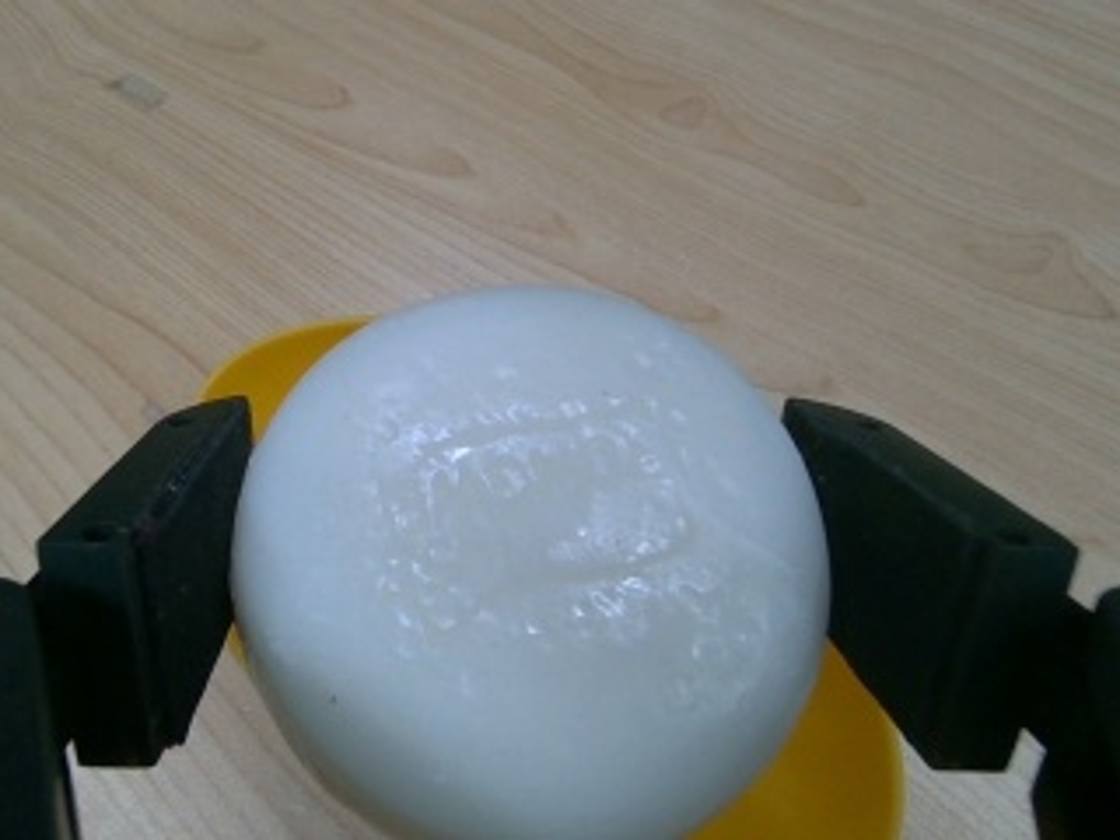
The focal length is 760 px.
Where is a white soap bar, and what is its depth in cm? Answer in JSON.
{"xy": [530, 547], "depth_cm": 7.5}
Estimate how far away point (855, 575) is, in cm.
8.1
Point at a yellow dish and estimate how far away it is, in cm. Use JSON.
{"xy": [824, 796], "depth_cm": 10.9}
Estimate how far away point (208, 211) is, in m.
0.23
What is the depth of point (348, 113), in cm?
23.9
